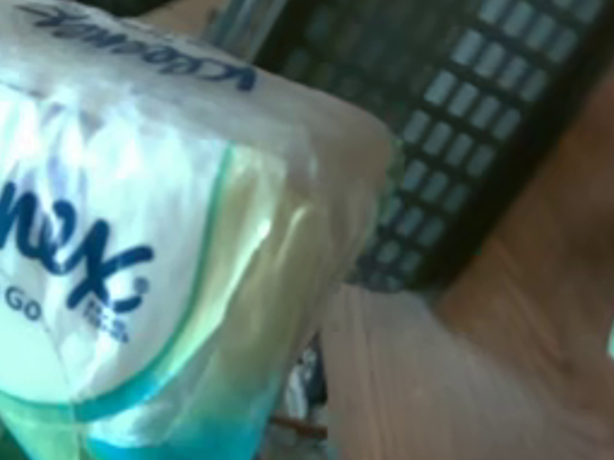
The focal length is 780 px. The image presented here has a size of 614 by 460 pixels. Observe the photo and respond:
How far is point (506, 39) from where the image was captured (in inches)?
25.89

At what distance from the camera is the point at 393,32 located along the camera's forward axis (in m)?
0.628

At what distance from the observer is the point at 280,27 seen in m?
0.585

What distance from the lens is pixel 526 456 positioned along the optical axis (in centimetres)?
55.1

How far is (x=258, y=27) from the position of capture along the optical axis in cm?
58.9

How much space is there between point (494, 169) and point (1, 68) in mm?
676

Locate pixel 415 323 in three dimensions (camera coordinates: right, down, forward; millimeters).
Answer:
(93, 85, 736)

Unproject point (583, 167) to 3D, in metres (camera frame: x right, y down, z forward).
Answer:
(0.206, -0.048, 0.642)

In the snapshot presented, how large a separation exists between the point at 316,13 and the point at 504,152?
0.215m

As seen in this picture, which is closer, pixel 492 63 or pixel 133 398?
pixel 133 398

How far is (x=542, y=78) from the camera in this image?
68.1cm

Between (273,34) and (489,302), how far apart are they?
0.274 m

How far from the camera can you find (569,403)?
541 millimetres

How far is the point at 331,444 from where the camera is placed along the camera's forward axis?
76.0 cm

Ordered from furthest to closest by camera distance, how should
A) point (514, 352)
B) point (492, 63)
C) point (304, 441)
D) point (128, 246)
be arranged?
point (304, 441), point (492, 63), point (514, 352), point (128, 246)

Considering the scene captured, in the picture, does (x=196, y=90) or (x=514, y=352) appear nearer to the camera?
(x=196, y=90)

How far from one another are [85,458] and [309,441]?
76.2 centimetres

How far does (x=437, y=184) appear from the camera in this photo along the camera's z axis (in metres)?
0.700

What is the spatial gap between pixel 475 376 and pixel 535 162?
0.192 m

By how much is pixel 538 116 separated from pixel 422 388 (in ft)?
0.812

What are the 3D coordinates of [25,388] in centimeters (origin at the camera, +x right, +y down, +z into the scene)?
(-2.2, 1.3, 5.9)

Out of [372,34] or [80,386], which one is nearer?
[80,386]

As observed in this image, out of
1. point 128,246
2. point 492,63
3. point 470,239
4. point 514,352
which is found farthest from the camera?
point 470,239
